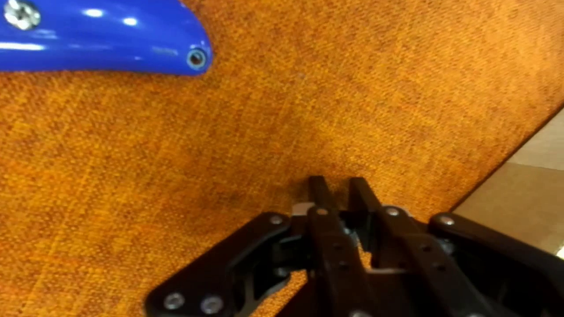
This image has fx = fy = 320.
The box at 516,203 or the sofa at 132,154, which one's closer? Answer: The sofa, I think.
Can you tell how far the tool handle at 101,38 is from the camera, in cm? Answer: 10.6 centimetres or so.
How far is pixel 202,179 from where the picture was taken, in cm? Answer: It's about 13.9 centimetres away.
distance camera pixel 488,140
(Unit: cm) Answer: Approximately 20.2 centimetres.
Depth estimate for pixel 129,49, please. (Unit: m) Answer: The camera is 0.111 metres from pixel 129,49.
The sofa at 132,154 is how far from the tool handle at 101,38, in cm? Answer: roughly 4.3 centimetres
